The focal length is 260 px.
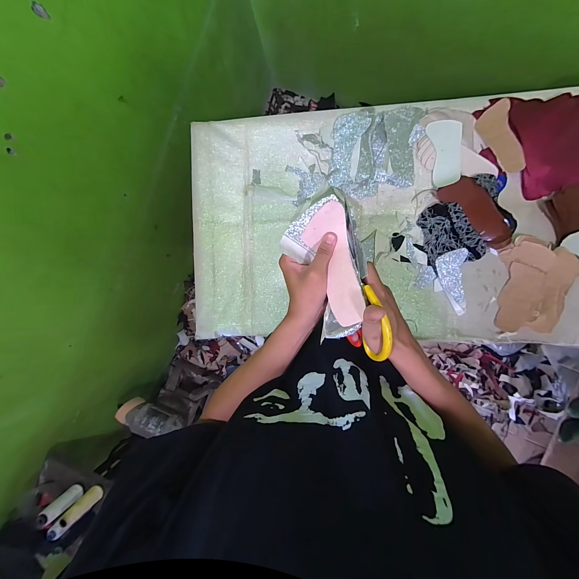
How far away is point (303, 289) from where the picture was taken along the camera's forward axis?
34.2 cm

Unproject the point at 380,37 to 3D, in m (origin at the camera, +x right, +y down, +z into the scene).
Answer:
(0.339, -0.940, 0.959)

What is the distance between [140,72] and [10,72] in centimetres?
30.7

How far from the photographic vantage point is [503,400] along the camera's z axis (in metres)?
1.34

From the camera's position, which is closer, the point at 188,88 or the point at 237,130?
the point at 237,130

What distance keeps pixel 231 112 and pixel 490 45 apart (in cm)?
98.6

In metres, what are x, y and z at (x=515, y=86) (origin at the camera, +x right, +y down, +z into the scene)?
(0.820, -0.739, 0.935)

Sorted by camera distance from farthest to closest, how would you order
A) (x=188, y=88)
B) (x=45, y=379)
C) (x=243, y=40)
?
(x=243, y=40)
(x=188, y=88)
(x=45, y=379)

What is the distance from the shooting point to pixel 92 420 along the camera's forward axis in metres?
1.05

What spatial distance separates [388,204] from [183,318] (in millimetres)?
1237

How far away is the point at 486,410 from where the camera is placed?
135.5 cm

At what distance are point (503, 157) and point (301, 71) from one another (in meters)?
1.10

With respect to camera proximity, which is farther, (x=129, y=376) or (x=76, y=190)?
(x=129, y=376)

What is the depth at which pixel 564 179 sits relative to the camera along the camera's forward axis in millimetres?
597

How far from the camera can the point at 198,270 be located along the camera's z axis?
2.441 ft

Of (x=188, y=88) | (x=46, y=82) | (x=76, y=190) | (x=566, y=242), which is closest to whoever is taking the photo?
(x=46, y=82)

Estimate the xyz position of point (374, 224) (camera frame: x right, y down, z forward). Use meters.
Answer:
(0.225, -0.172, 0.681)

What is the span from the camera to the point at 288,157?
70.3 cm

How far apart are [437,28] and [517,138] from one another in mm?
590

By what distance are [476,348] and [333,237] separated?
1426 mm

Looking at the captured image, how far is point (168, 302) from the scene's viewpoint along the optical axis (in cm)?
125.9

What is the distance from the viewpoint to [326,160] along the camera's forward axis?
684 millimetres

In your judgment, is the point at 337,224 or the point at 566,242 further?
the point at 566,242
